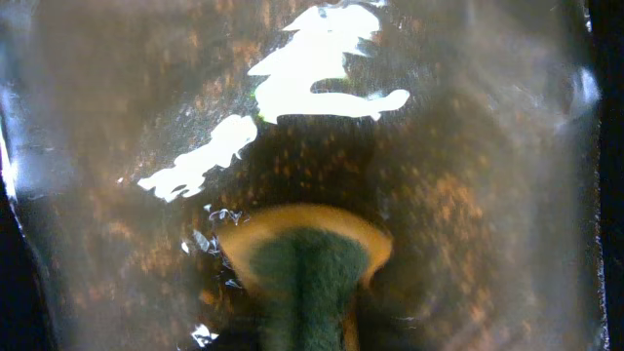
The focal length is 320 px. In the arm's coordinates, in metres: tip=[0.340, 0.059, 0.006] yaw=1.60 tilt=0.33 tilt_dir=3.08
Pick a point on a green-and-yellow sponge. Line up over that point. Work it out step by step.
Green-and-yellow sponge: at (307, 268)
Going straight down, the gripper lands at: (308, 290)
Offset right in the image ≈ -0.001 m
Offset up in the image ≈ 0.014 m
Image right, in the arm's axes = (cos(yaw), sin(yaw)) = (cos(1.60), sin(1.60)) = (-0.029, 1.000)
Image up, in the arm's axes = (-sin(yaw), cos(yaw)) = (-1.000, -0.029)
Move = offset right · image right + offset up · image up = -0.001 · (-0.029, 1.000) + 0.014 · (-1.000, -0.029) = (-0.014, -0.001) m
Target = tip + move = (0.340, 0.059) + (-0.014, -0.001) = (0.326, 0.058) m
Length of the move = √((-0.014)² + (-0.001)²) = 0.014 m
Lined up before the move (within 0.02 m)? 0.014 < 0.02, so yes
